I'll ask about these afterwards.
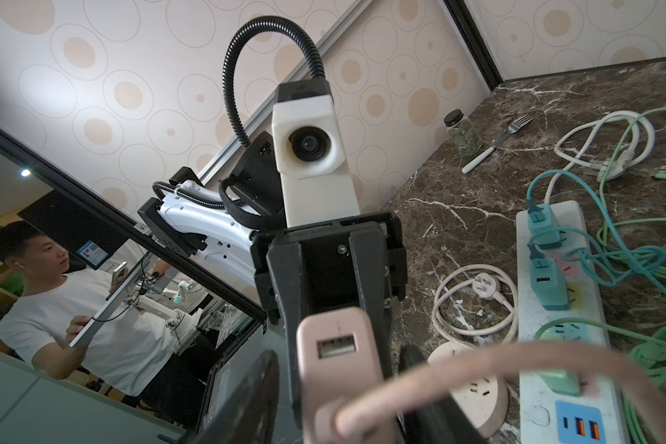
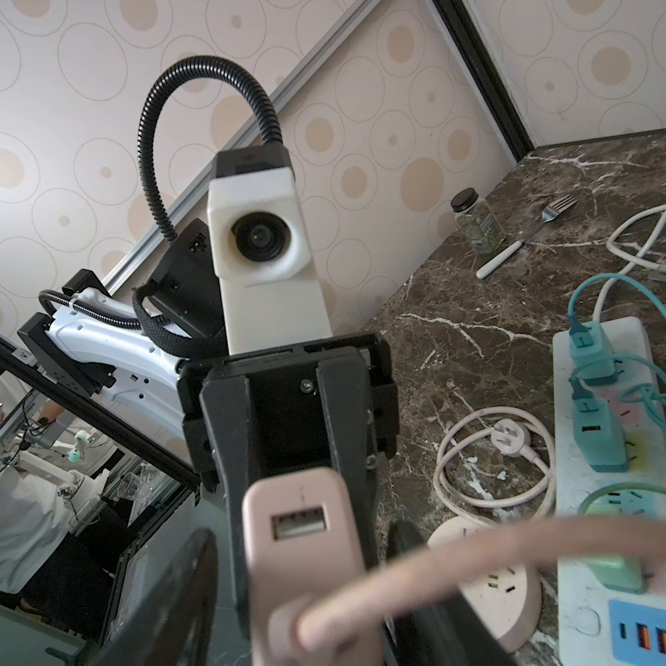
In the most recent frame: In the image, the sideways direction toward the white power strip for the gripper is right.
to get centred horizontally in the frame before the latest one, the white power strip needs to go left.
